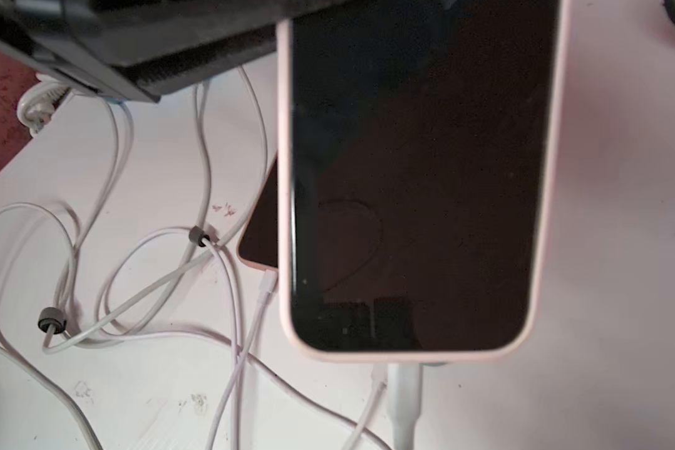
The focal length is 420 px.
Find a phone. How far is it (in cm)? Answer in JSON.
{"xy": [420, 75], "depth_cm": 10.9}
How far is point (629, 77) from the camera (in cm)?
29.2
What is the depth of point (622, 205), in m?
0.260
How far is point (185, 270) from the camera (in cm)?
35.0
